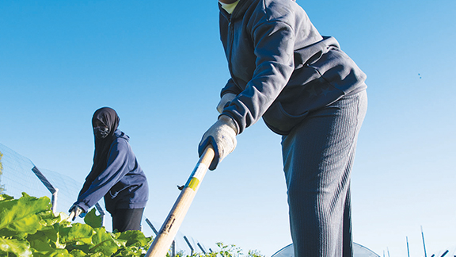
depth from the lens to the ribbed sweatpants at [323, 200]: 2.275 metres
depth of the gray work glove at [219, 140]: 1.822 metres
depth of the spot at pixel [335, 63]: 2.430 metres
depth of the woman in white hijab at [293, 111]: 2.379 metres
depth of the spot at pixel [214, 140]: 1.816 metres
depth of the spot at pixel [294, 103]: 2.388 metres
